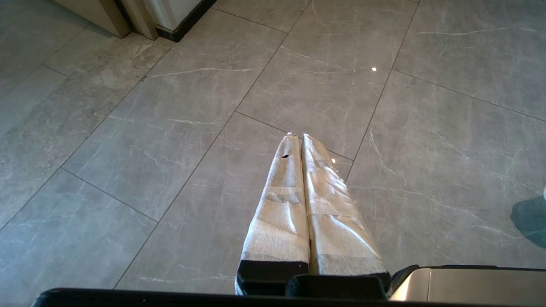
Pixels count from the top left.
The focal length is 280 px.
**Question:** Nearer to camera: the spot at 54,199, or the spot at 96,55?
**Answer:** spot at 54,199

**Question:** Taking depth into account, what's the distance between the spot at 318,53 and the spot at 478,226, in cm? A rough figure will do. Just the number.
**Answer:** 75

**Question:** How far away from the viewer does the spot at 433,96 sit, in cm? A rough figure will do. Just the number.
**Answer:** 93

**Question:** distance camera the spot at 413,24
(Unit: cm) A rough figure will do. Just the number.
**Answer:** 110

